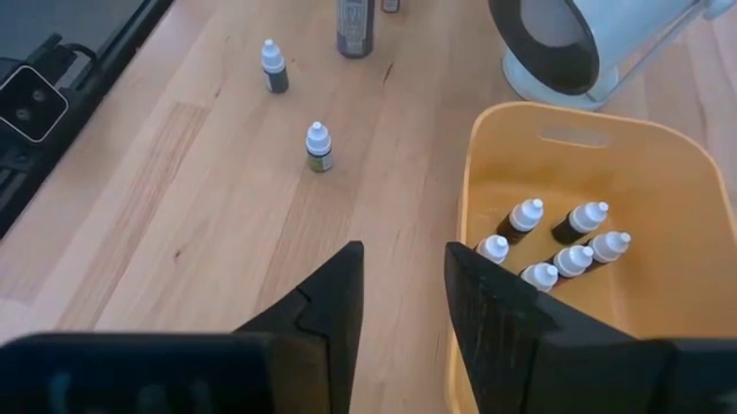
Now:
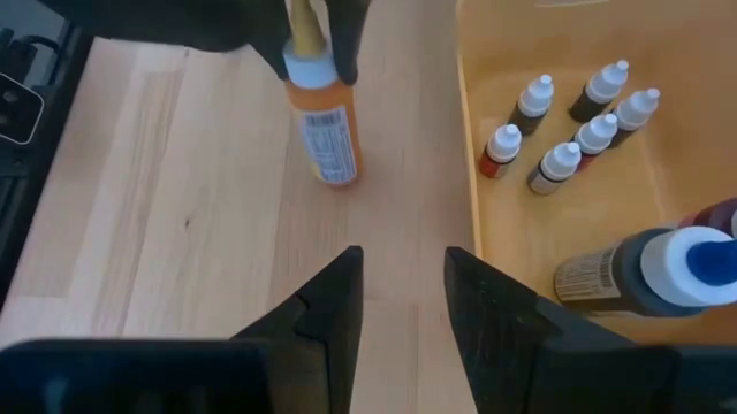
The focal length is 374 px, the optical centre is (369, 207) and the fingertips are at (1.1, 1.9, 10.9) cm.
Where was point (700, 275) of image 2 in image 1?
out of view
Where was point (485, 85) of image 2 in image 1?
[486, 187]
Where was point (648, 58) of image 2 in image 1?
[627, 206]
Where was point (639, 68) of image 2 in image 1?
[617, 212]
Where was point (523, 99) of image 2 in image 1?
[515, 214]
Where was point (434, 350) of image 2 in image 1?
out of view
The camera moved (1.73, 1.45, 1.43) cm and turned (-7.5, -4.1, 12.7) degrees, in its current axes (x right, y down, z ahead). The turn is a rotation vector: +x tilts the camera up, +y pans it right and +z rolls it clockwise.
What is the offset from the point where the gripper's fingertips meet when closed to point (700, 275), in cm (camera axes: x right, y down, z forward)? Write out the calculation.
Match in image 1: out of view, so can't triangulate
Depth ≈ 12.2 cm
Right of the camera = (x − centre x) × depth / focal length = (700 − 369) × 12.2 / 374 = 10.8 cm
Down from the camera = (y − centre y) × depth / focal length = (275 − 207) × 12.2 / 374 = 2.2 cm
Offset = (right, down, depth) − fingertips = (10.8, 2.2, 12.2) − (1.1, 1.9, 10.9) = (9.7, 0.3, 1.3) cm
Would closing now pinch that exact spot? no
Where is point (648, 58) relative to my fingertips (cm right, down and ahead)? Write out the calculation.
Match in image 1: (627, 206)
Lens distortion: small, but the parallax is too slight for a reliable depth
Depth ≈ 23.6 cm
Right of the camera ≈ 17.9 cm
Down from the camera ≈ -9.6 cm
Offset = (right, down, depth) − fingertips = (17.9, -9.6, 23.6) − (1.1, 1.9, 10.9) = (16.8, -11.5, 12.7) cm
Would closing now pinch that exact spot? no
